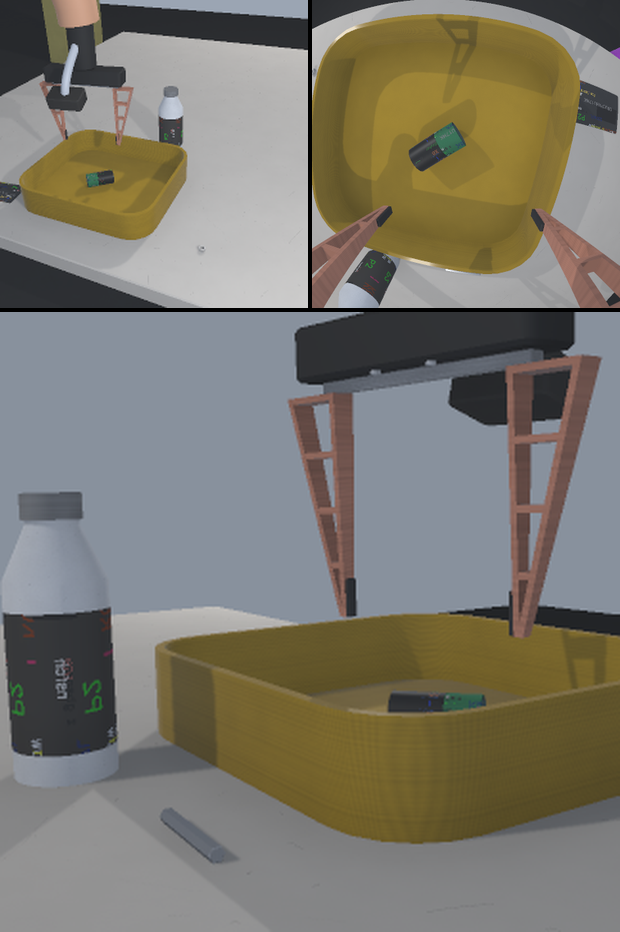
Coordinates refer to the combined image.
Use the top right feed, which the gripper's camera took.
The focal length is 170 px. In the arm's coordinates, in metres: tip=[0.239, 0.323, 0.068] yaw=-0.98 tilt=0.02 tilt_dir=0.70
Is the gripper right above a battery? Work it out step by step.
Battery: at (436, 147)
Going straight down, the gripper lands at: (465, 181)
Error right in the picture: about -0.024 m
Error up in the picture: about 0.040 m
Picture right, in the arm's axes = (cos(yaw), sin(yaw)) = (cos(-0.98), sin(-0.98)) = (0.557, -0.830)
Picture up, in the arm's axes = (-sin(yaw), cos(yaw)) = (0.830, 0.557)
Move = error right * picture right + error up * picture up = -0.024 * (0.557, -0.830) + 0.040 * (0.830, 0.557) = (0.020, 0.042) m
New position = tip + move = (0.239, 0.323) + (0.020, 0.042) = (0.259, 0.365) m
Length of the move = sqrt(0.020^2 + 0.042^2) = 0.047 m
Lined up (within 0.02 m)? 0.047 >= 0.02, so no
